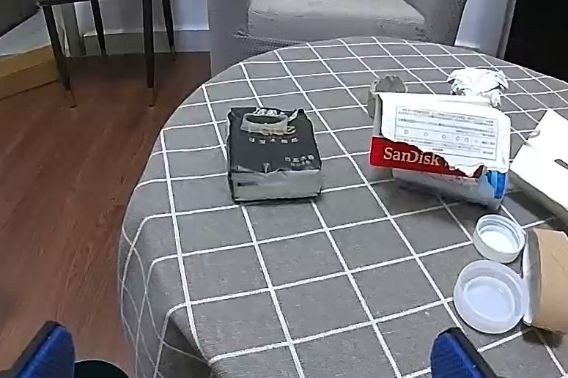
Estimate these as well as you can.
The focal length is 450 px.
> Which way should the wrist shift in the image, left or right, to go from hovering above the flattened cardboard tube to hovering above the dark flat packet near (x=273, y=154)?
left
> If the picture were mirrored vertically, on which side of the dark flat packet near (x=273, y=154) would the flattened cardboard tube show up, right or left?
right
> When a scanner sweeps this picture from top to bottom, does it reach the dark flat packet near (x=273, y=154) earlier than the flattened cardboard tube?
yes
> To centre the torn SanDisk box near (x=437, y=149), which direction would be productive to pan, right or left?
right
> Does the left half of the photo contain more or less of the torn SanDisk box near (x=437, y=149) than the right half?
less
